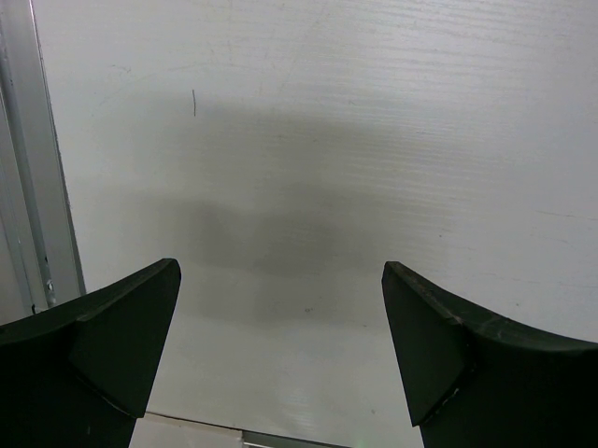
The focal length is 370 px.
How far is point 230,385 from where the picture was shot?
28.0 centimetres

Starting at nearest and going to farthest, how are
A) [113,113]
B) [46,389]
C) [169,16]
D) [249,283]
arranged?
[46,389], [169,16], [113,113], [249,283]

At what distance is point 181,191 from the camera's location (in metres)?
0.21

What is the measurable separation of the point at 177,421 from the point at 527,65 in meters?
0.34

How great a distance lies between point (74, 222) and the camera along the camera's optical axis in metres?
0.23

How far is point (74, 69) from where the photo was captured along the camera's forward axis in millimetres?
189

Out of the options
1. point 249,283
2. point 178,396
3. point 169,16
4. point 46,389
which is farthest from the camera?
point 178,396

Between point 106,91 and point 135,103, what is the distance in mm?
16

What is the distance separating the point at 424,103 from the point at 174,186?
14.2 centimetres

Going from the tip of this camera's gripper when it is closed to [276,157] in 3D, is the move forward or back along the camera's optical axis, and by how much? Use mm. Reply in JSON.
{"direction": "forward", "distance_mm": 48}

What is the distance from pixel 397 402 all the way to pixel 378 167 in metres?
0.18

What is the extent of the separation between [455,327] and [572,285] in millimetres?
180

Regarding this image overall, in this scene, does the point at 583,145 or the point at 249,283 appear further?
the point at 249,283

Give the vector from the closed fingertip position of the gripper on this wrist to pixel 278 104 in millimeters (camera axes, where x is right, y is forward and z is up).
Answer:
(-1, 35, 79)

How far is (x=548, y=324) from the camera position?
0.733 feet

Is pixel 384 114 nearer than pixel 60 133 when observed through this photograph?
Yes

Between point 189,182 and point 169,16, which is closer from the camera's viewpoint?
point 169,16

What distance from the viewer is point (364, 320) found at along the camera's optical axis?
0.24 metres

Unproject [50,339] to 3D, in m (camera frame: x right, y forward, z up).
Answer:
(-0.049, 0.074, -0.023)

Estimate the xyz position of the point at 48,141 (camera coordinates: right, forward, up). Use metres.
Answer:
(-0.152, 0.226, 0.054)

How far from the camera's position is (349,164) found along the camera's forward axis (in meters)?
0.19

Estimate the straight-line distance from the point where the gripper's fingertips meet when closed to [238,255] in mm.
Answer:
83

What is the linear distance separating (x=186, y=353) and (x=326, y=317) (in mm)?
110

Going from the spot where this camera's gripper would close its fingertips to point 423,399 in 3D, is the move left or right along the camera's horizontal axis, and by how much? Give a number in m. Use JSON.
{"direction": "right", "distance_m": 0.042}

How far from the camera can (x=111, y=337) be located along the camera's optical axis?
0.10 metres

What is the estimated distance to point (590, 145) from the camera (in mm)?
176

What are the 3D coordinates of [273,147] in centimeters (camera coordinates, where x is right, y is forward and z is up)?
(-1.0, 19.5, 4.3)
